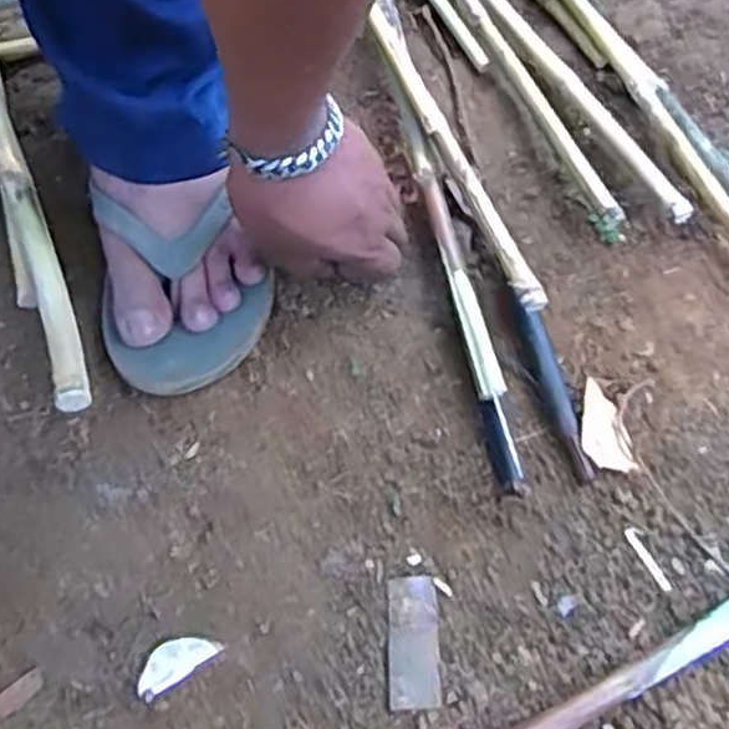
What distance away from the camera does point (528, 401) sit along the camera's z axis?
55.8cm

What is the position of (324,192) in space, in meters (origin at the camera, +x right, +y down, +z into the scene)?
(-0.022, -0.094, 0.488)

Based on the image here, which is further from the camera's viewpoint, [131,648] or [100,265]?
[100,265]

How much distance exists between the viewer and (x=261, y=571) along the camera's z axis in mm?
516

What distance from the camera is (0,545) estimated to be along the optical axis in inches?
20.55

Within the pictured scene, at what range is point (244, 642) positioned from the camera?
501 millimetres

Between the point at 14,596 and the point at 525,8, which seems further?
the point at 525,8

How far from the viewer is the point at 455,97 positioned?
0.645 m

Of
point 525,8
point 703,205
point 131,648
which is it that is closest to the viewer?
point 131,648

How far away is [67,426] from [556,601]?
29.7 cm

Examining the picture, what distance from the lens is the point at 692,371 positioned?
22.02 inches

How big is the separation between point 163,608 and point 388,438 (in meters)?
0.155

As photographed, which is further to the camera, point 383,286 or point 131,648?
point 383,286

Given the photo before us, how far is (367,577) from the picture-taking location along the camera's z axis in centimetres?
52.0

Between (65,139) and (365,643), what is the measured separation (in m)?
0.393

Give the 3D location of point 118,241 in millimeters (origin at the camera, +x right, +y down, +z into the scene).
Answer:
(-147, -74, 540)

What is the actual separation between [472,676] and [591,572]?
0.288ft

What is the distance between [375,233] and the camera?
0.508 meters

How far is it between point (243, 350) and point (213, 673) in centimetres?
18.0

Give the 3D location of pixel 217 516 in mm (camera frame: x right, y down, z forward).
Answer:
(-84, 85, 529)

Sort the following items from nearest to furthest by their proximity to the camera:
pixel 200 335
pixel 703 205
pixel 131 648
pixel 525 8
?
pixel 131 648
pixel 200 335
pixel 703 205
pixel 525 8

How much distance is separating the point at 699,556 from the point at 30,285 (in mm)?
422

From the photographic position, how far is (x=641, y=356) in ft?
1.856
